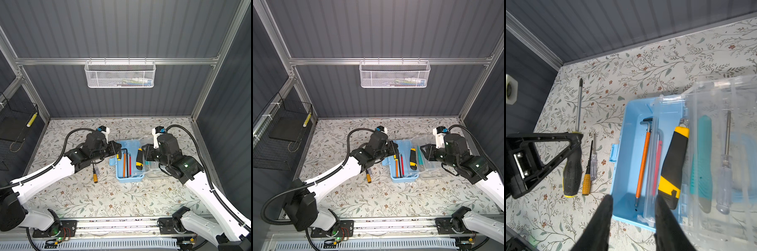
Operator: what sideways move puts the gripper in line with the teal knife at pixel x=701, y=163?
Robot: Around 12.1 centimetres to the right.
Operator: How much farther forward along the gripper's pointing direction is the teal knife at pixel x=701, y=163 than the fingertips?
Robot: 12.6 centimetres in the pointing direction.
